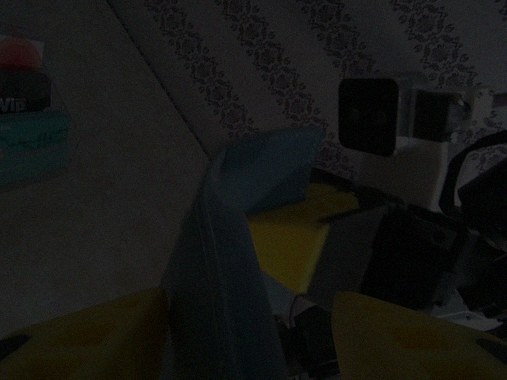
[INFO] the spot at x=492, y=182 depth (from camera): 7.4 inches
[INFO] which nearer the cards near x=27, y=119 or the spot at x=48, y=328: The spot at x=48, y=328
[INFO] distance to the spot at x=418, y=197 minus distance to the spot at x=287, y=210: 1.0 inches
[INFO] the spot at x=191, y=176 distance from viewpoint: 22.1 inches
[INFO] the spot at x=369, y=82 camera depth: 6.4 inches
